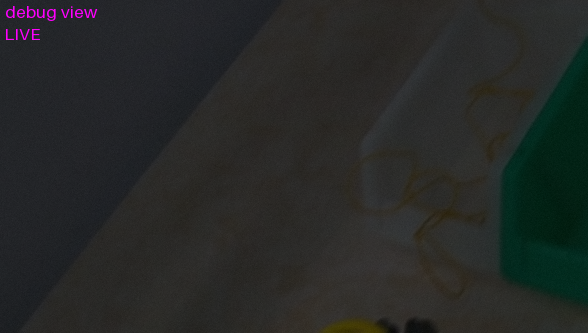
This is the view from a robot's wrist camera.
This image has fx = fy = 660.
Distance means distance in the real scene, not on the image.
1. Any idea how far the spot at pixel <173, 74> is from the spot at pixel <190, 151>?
~13.5 centimeters
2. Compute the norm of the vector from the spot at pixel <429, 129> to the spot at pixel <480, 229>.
~11.1 centimeters
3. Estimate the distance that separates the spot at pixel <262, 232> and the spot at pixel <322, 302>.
~12.1 centimeters
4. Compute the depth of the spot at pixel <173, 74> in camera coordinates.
~86.5 centimeters
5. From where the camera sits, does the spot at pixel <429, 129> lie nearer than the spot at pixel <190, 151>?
yes
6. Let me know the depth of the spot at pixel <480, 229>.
~38.5 centimeters
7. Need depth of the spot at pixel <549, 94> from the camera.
~37.8 centimeters
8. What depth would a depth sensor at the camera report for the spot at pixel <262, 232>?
~59.8 centimeters
